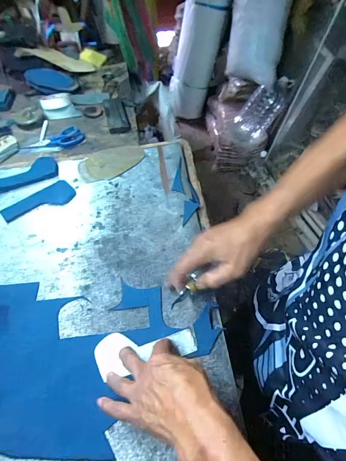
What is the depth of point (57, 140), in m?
0.71
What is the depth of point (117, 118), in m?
0.78
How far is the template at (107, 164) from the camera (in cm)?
62.5
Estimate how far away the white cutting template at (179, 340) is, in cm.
40.1
